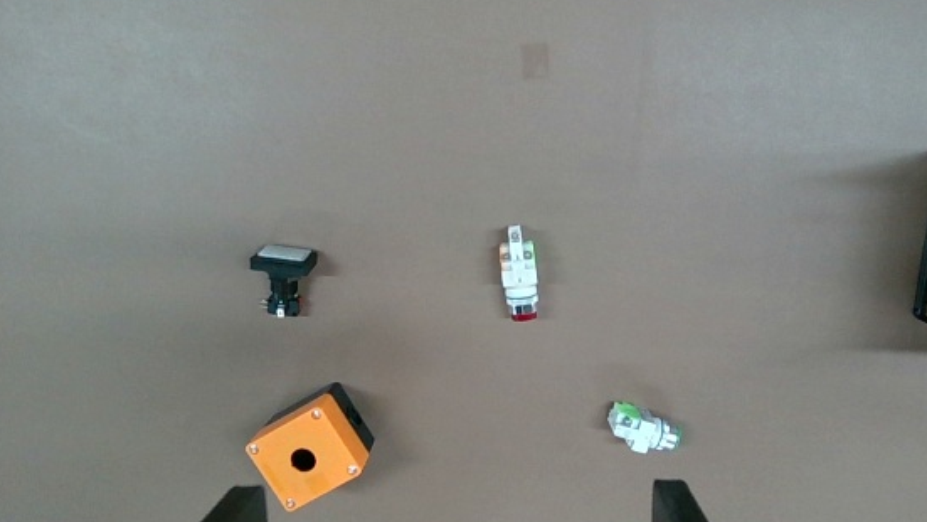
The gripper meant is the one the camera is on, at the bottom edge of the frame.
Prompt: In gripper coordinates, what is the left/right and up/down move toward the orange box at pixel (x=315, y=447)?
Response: It's 15.2 centimeters left and 13.8 centimeters down in the gripper's frame.

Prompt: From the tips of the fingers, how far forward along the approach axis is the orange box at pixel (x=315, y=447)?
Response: Around 38.0 centimeters forward.

